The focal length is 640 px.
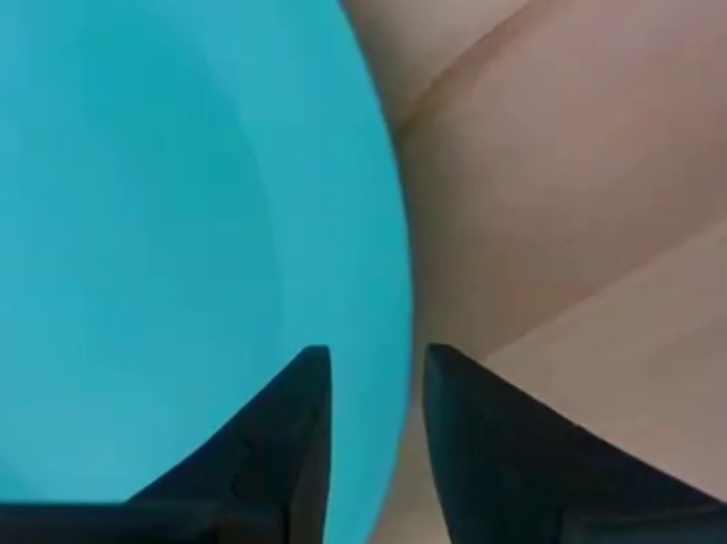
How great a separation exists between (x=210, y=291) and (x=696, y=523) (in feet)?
0.448

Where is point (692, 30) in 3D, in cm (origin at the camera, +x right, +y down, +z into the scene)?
(5.7, -4.2, 11.5)

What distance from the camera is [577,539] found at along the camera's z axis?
55 millimetres

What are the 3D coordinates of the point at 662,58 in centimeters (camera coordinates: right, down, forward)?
(5.3, -3.8, 11.8)

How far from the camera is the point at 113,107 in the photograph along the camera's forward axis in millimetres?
166

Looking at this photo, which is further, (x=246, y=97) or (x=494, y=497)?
(x=246, y=97)

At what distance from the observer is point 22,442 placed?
0.676 feet

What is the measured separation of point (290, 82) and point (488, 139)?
0.146 feet

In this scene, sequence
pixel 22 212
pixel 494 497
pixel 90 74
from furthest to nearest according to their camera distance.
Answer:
pixel 22 212 → pixel 90 74 → pixel 494 497

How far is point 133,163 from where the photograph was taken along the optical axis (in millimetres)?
167

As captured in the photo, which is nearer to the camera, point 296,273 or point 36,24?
point 296,273

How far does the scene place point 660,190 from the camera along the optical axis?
122 mm

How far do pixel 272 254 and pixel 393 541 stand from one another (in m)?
0.080

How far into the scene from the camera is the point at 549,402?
140 mm

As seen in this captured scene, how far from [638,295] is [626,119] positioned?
1.32 inches

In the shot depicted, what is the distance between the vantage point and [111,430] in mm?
188

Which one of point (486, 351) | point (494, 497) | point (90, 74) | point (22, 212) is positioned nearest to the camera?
point (494, 497)

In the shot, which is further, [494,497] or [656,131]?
[656,131]

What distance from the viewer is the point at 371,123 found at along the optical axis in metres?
0.132

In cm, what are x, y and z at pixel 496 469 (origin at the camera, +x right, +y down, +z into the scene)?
(1.4, 2.1, 7.1)

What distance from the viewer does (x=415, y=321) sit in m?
0.150

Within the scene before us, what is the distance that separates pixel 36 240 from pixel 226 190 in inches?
2.95

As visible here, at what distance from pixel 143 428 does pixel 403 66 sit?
0.404 feet
